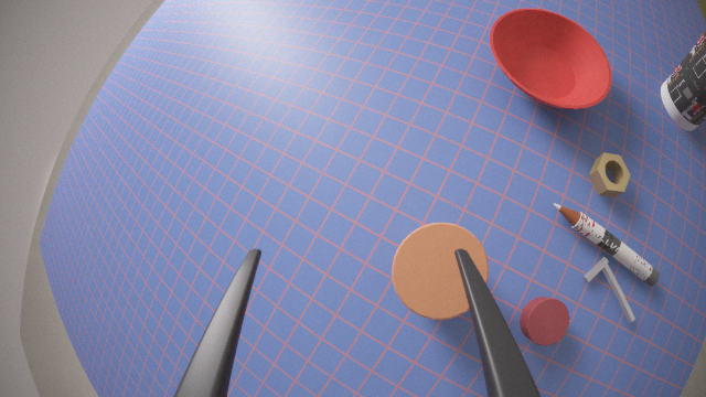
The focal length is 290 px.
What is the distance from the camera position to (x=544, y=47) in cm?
22.7

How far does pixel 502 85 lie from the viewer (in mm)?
235

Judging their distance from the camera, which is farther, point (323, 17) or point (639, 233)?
point (323, 17)

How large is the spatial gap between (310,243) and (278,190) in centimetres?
6.1

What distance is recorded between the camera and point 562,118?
0.211 metres

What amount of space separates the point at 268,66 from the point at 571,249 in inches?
14.32

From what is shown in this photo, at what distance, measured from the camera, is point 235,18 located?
37.7 centimetres

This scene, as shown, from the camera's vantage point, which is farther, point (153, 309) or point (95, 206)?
point (95, 206)

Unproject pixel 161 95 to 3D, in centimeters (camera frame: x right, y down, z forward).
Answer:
(-30.4, -16.4, 37.9)

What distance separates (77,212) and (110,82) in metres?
0.313

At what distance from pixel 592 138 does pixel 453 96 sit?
138 millimetres

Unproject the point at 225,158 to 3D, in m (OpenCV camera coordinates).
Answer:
(-0.139, -0.044, 0.298)

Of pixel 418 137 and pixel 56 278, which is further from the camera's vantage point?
pixel 56 278

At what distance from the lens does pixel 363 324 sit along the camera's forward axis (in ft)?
0.710

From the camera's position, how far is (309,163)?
0.874 ft

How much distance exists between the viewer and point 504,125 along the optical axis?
0.740 feet

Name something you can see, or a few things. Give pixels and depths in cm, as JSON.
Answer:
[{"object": "bowl", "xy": [551, 58], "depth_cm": 22.3}, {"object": "nut", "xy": [616, 171], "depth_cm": 18.0}, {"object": "hex key", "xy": [613, 285], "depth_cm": 16.1}, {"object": "cylinder", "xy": [436, 270], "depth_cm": 14.5}, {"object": "marker", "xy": [610, 245], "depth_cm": 16.4}]

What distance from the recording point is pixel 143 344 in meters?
0.272
